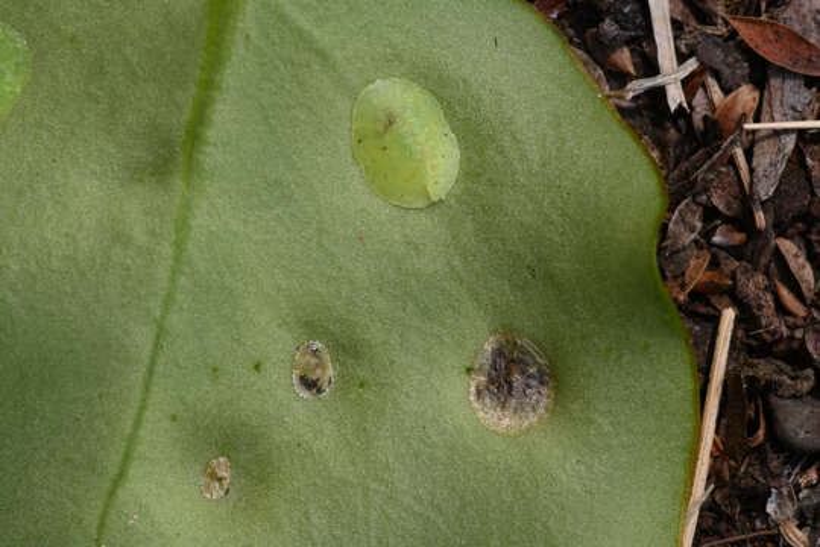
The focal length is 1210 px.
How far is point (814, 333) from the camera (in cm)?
8.1
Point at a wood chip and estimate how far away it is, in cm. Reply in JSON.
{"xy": [758, 301], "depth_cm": 8.1}
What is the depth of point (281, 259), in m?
0.071
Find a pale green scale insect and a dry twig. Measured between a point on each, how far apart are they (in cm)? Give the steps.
Pale green scale insect: at (404, 143), depth ≈ 7.2 cm
Dry twig: at (738, 158), depth ≈ 8.1 cm
Difference in the image plane ≈ 2.2 cm
Depth difference = 8.1 - 7.2 = 0.9 cm
Straight-line distance = √(difference in the image plane² + depth difference²) = √(2.2² + 0.9²) = 2.4 cm
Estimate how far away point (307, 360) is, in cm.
7.2
